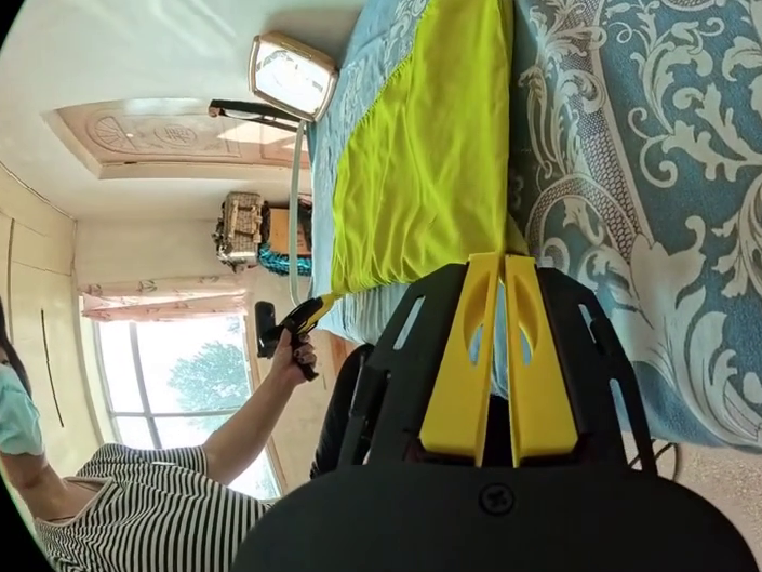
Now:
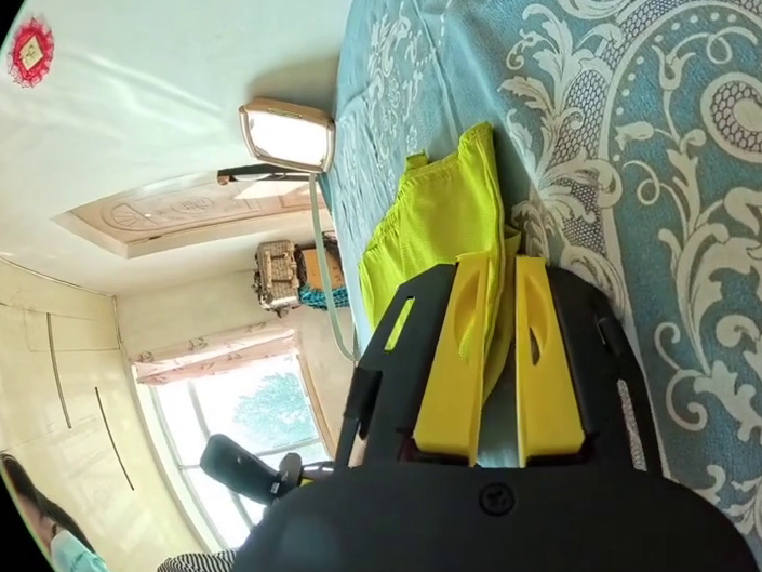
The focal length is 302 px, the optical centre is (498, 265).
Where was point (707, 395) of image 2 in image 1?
[675, 150]
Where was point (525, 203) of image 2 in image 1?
[532, 67]
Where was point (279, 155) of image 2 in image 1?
[276, 95]
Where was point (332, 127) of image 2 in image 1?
[336, 75]
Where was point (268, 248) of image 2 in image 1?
[237, 197]
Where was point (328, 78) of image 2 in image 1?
[342, 30]
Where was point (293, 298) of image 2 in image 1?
[252, 255]
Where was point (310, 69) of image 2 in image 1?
[328, 16]
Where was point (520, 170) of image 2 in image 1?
[532, 46]
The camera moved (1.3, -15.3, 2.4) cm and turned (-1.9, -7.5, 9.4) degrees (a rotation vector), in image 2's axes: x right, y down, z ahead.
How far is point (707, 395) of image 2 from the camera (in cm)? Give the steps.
In image 1: (675, 150)
Lens distortion: too large to triangulate
Depth ≈ 11.6 cm
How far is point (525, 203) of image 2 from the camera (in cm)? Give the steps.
In image 1: (532, 67)
Lens distortion: too large to triangulate
Depth ≈ 21.3 cm
